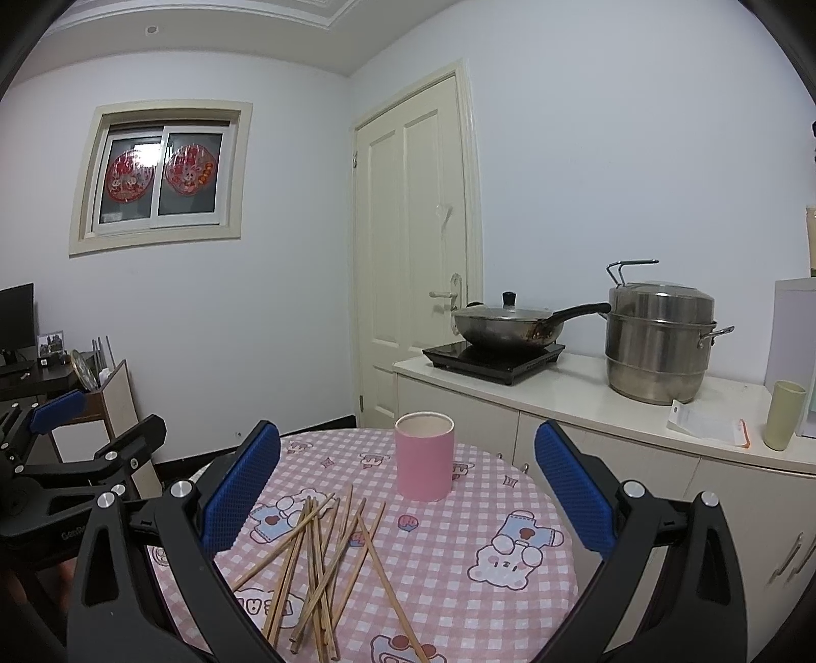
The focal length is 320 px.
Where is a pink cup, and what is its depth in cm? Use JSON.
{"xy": [424, 455], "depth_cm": 37.8}
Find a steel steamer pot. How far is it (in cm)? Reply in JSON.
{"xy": [658, 342], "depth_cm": 46.4}
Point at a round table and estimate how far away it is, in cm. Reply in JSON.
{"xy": [510, 592], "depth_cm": 22.2}
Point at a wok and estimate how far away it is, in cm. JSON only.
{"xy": [505, 327], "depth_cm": 72.6}
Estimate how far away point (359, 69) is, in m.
1.609
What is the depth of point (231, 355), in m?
1.505
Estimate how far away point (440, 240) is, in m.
1.312
